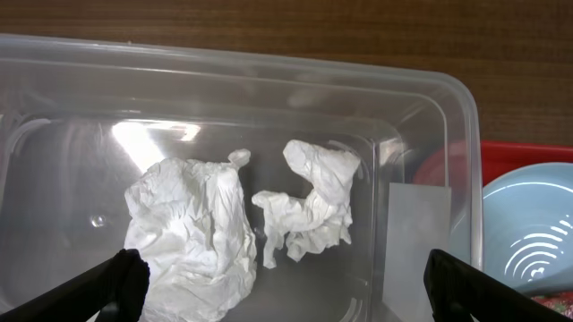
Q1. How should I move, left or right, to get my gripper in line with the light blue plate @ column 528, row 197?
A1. Horizontally, the light blue plate @ column 528, row 197 is offset from the gripper to the right.

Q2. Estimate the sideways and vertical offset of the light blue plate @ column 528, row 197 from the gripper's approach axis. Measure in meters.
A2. To line the gripper up with the light blue plate @ column 528, row 197 in its own frame, it should move 0.191 m right and 0.053 m down.

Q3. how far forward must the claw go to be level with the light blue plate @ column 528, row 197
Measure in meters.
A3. Depth-wise, along the approach, the light blue plate @ column 528, row 197 lies in front of the fingers by 0.121 m.

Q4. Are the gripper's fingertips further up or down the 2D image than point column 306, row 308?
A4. In the 2D image, the gripper's fingertips appear further up.

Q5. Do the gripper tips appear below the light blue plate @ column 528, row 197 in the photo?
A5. Yes.

